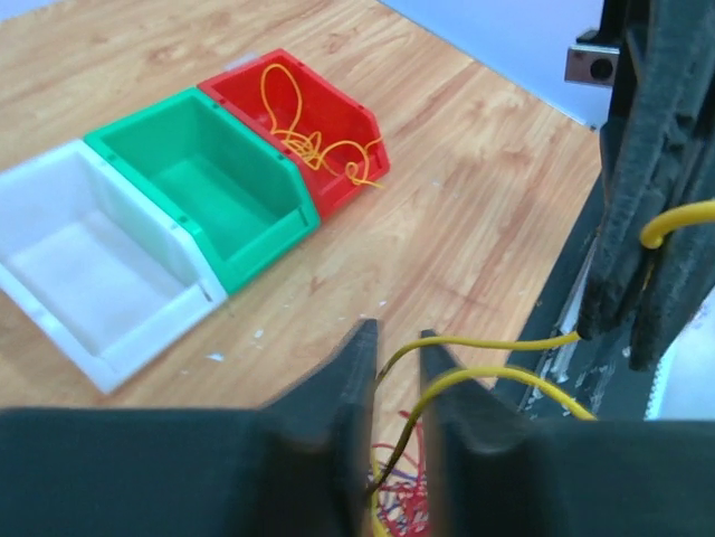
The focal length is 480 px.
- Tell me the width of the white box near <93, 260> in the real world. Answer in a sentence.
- Measured across, the white box near <93, 260> comes to 12.2 cm.
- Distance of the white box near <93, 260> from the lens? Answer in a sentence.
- The white box near <93, 260> sits 43.8 cm from the camera.
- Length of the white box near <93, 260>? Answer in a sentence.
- The overall length of the white box near <93, 260> works out to 18.8 cm.
